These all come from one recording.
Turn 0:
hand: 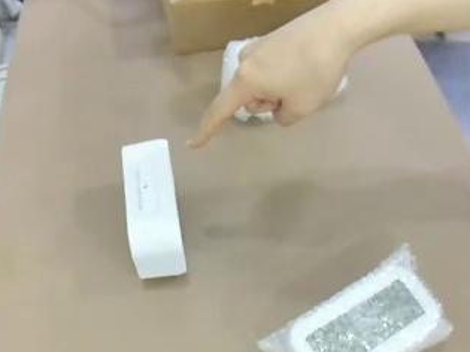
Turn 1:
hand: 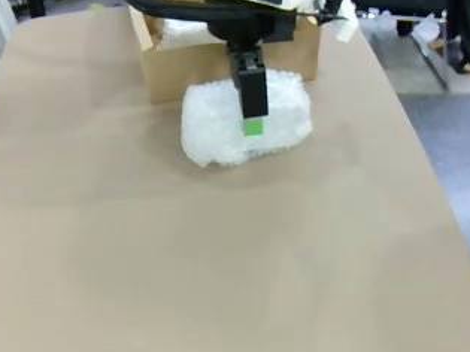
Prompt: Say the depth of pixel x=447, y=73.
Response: 93.9 in.

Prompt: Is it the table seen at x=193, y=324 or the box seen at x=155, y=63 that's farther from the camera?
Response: The box.

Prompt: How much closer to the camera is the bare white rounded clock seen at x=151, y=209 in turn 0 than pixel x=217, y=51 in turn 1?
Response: 8.1 in.

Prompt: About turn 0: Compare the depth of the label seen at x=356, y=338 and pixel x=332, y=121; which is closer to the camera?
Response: The label seen at x=356, y=338.

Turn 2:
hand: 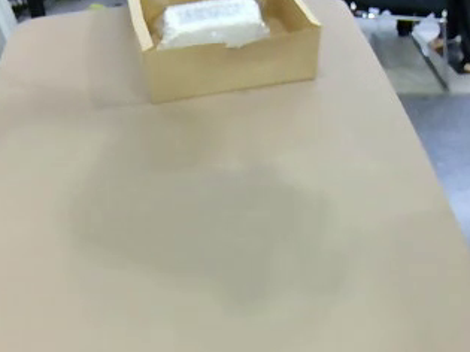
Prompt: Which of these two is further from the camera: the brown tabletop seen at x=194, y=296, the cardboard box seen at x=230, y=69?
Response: The cardboard box.

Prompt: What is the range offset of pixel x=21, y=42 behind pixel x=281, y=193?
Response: 9.9 in.

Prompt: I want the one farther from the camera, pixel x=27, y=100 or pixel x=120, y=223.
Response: Pixel x=27, y=100.

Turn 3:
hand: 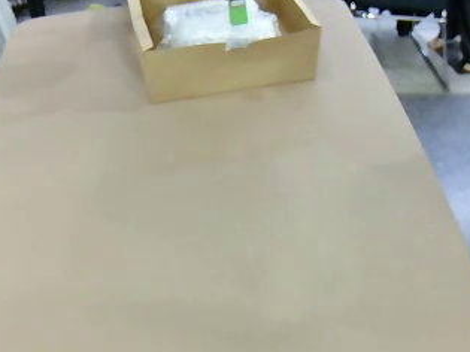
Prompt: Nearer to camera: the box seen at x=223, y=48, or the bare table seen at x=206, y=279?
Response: The bare table.

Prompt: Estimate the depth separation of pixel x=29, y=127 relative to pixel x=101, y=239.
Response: 5.4 in.

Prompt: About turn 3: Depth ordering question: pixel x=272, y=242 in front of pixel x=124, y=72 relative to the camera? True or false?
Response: True.

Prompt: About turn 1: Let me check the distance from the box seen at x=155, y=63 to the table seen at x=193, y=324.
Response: 13.9 in.

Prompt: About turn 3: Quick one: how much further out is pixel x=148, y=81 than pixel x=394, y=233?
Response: 5.4 in.

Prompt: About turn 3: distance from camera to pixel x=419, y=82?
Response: 91.3 in.

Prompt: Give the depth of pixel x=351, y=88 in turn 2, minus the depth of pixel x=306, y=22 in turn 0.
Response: 12.9 in.

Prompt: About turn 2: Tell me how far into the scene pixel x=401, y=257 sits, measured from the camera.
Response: 21.9 in.

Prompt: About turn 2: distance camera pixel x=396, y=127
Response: 27.6 in.

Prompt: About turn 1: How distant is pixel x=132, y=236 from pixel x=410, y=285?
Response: 11.8 in.

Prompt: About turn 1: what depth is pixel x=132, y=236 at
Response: 22.7 in.

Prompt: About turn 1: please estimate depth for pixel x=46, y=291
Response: 20.7 in.

